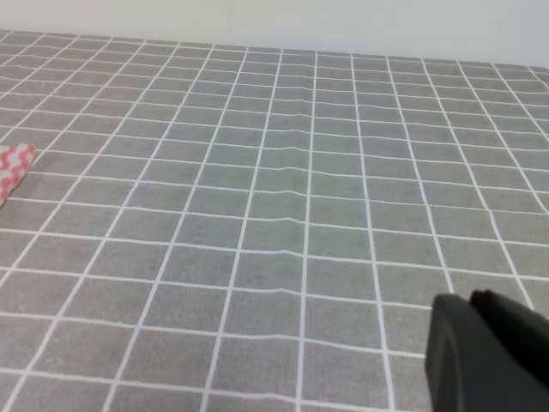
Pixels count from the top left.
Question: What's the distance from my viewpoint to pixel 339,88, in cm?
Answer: 61 cm.

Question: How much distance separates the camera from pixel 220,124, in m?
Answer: 0.52 m.

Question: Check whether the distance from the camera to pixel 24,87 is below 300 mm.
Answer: Nope.

